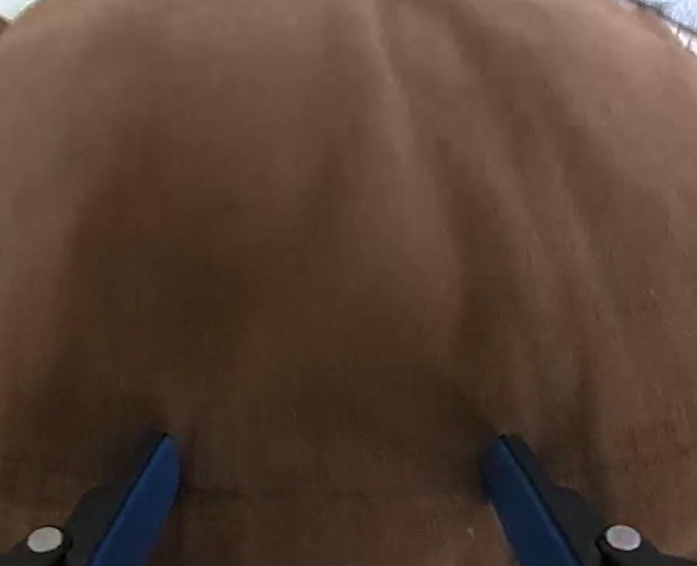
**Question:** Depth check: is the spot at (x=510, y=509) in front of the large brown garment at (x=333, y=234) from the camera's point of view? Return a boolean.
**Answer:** True

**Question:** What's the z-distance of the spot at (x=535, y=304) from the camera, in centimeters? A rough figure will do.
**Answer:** It's roughly 12 cm from the lens.

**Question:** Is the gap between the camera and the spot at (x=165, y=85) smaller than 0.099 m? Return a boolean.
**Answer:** False

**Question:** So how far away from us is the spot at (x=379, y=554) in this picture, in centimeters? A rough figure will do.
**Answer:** That's 10 cm.

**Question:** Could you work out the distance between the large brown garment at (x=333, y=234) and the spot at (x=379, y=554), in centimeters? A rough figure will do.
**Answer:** ~8 cm

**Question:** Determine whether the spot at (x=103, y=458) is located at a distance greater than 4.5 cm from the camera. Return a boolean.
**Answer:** True

